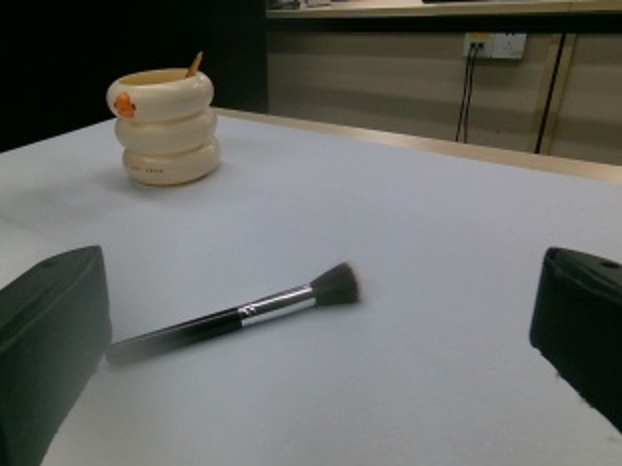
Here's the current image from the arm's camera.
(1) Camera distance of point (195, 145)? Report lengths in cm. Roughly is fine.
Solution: 42 centimeters.
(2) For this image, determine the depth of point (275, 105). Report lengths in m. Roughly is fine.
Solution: 1.91 meters.
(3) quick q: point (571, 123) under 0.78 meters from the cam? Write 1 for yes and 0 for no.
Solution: 0
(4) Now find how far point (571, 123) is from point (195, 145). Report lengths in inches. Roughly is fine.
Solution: 52 inches.
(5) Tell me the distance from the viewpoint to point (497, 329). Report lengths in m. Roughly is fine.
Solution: 0.24 meters.
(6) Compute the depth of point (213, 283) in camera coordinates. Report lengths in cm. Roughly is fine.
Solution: 29 centimeters.
